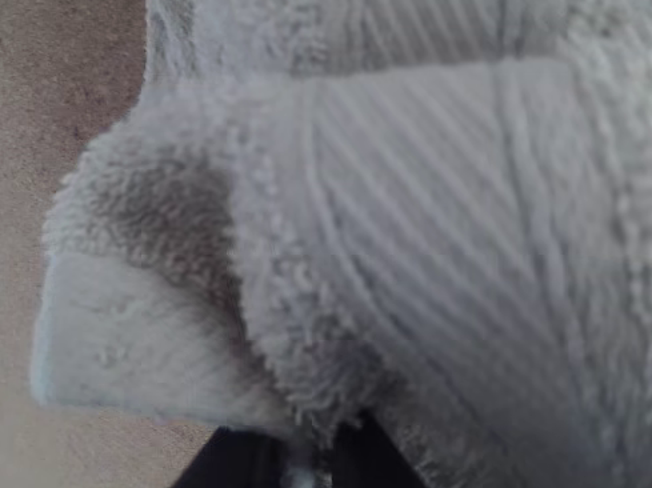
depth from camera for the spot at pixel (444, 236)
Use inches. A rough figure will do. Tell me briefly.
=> Approximately 3 inches.
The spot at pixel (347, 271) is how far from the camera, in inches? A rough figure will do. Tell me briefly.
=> Depth: 3 inches.
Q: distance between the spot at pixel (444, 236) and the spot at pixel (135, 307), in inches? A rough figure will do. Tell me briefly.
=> Straight line: 2 inches.
